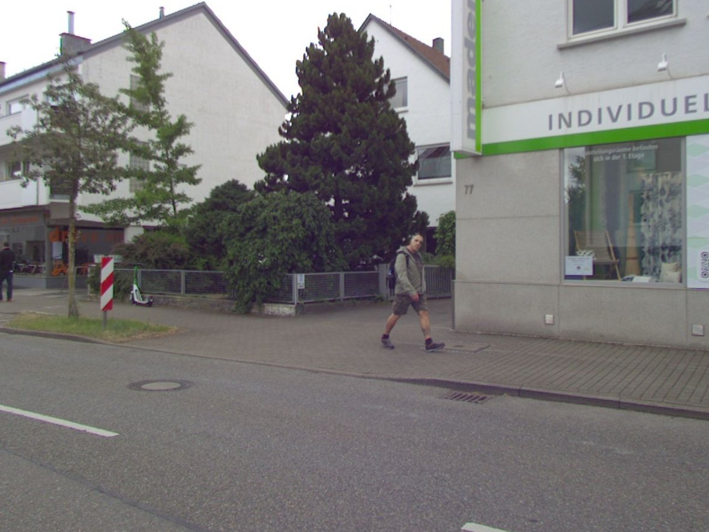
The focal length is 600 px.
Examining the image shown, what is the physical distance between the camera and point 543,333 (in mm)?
10037

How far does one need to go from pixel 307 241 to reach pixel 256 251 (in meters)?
1.27

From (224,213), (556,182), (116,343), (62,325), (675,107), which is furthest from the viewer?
(224,213)

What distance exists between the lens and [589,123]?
956 centimetres

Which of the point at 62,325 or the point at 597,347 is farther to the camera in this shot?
the point at 62,325

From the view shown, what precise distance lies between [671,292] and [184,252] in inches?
555

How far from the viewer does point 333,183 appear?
15.0 meters

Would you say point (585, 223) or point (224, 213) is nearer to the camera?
point (585, 223)

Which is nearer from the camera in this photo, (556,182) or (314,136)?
(556,182)

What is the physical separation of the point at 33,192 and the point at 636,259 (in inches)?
870

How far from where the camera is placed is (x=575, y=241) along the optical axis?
10849 mm

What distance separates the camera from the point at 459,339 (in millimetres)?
10032

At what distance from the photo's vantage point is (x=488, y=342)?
32.1ft

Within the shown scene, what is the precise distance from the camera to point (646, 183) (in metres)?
10.2

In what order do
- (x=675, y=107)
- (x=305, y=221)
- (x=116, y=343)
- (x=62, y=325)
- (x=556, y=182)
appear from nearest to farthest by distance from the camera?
(x=675, y=107) → (x=556, y=182) → (x=116, y=343) → (x=62, y=325) → (x=305, y=221)

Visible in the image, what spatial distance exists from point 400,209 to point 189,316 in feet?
20.0

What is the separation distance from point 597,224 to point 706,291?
236 cm

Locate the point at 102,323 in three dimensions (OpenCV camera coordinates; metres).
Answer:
(-5.16, 1.13, 12.07)

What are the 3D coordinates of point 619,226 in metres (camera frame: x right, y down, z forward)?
(4.54, -0.67, 10.50)

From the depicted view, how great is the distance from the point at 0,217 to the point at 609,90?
27.4 metres

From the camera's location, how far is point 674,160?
39.8 ft

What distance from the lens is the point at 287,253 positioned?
13696 mm

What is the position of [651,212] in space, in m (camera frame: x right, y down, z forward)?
(4.93, -0.87, 10.16)
